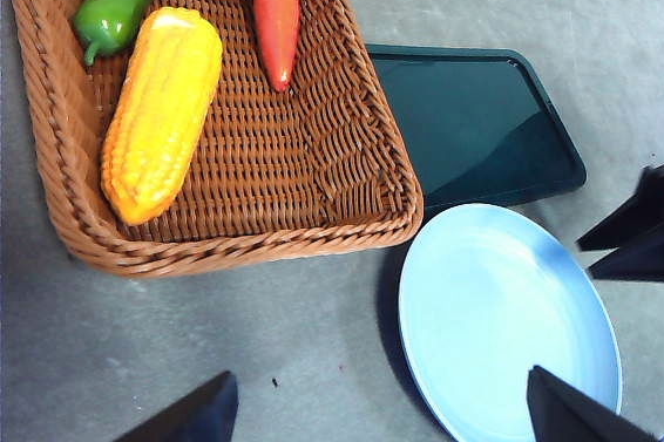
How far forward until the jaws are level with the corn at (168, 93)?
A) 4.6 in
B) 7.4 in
B
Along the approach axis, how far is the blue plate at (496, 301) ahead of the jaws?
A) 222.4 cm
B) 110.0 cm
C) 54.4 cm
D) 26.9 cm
D
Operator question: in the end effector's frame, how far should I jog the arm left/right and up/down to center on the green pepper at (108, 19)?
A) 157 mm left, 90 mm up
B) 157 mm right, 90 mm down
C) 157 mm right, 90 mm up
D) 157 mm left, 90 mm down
A
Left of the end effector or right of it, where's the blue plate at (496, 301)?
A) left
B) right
B
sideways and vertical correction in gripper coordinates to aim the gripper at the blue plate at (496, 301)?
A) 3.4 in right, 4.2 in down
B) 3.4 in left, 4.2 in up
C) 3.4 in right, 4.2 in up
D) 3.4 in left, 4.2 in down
A
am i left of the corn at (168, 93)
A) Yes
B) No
B
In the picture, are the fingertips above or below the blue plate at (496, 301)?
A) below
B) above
A
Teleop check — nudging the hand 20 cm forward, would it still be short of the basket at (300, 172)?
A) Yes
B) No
A
